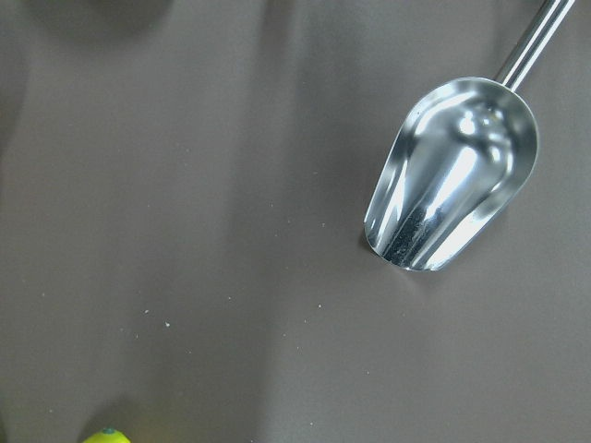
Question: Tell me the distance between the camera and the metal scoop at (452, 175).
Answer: 31.9 centimeters

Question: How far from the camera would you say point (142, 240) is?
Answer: 33.5 centimeters

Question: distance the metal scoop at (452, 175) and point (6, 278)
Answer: 35.1 centimeters

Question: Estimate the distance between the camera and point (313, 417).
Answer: 31.7 centimeters

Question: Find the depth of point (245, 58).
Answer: 35.5 centimeters

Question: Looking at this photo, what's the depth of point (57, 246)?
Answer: 33.5 centimeters

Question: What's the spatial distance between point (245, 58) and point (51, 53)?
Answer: 16.3 centimeters

